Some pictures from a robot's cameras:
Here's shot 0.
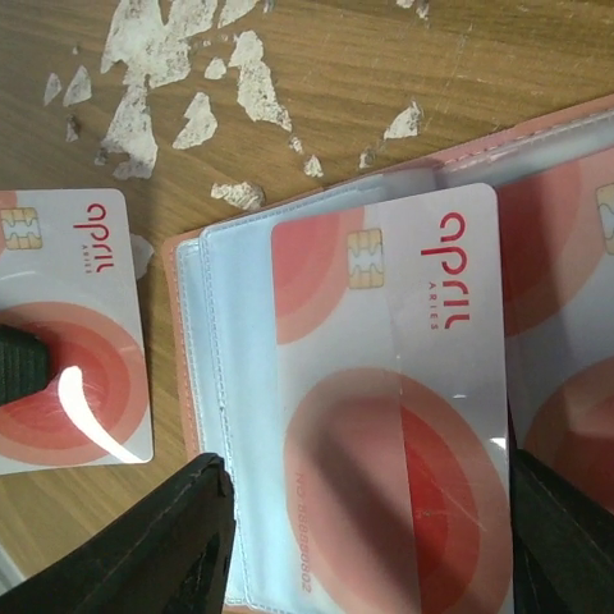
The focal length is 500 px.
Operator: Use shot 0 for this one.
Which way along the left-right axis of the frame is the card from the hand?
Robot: Left.
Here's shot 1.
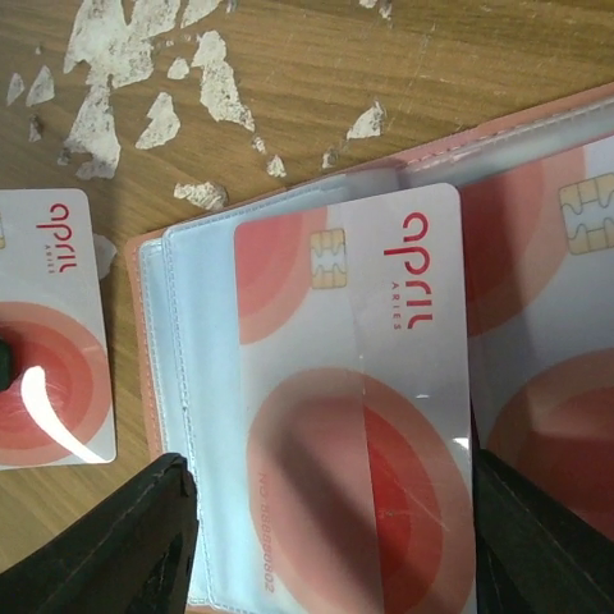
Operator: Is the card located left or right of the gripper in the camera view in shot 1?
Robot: Left.
